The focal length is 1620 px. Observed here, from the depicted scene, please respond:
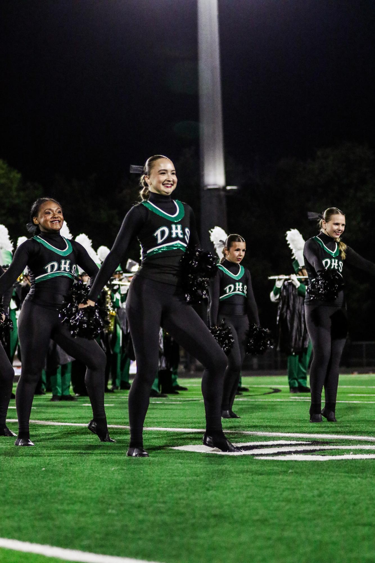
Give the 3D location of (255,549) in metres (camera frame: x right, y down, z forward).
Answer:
(0.26, 1.01, 6.09)

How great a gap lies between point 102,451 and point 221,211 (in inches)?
745

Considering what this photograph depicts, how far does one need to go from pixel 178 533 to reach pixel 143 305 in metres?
4.49

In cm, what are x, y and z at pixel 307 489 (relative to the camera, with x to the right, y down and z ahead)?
(62, 108, 839)

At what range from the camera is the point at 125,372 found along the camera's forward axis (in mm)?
32317

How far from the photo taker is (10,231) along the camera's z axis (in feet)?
221

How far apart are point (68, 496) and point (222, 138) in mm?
23720

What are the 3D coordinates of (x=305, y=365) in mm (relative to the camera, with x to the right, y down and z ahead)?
(2075, 1475, 28458)

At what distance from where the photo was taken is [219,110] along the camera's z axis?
3135cm

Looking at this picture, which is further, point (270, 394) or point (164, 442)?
point (270, 394)

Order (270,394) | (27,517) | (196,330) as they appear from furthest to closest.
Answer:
(270,394), (196,330), (27,517)

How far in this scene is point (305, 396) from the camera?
25.4 meters

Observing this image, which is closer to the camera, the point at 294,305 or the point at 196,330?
the point at 196,330

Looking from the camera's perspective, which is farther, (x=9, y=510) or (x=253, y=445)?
(x=253, y=445)

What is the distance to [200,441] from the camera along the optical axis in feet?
43.0

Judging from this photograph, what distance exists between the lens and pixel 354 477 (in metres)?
9.11

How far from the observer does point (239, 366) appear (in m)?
17.4

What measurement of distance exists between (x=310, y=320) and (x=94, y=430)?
3.29m

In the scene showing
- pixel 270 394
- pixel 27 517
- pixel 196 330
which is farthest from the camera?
pixel 270 394

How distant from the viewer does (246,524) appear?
6905 millimetres

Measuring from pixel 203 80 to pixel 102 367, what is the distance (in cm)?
1887

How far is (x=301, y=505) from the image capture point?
7597mm

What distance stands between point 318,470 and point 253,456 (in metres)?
1.44
